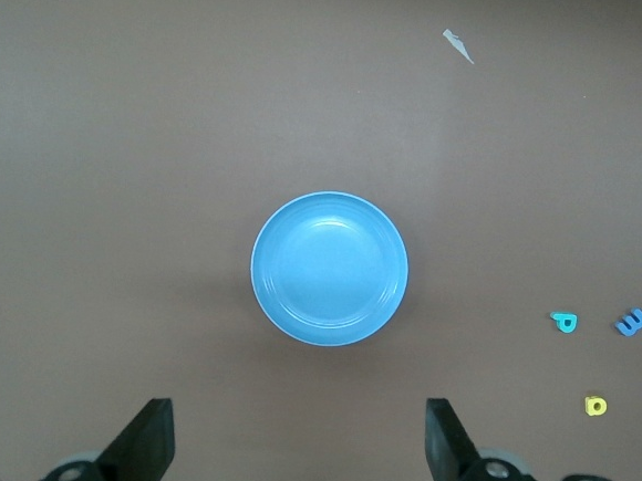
Operator: I'd like to know the distance between the surface at (269,205) and the surface at (345,215).
Robot: 100 mm
Operator: From where this photo was taken, how far away is the blue plate?
Robot: 558 mm
Operator: What's the z-distance of the surface at (620,180) from the camera?
Robot: 541 mm
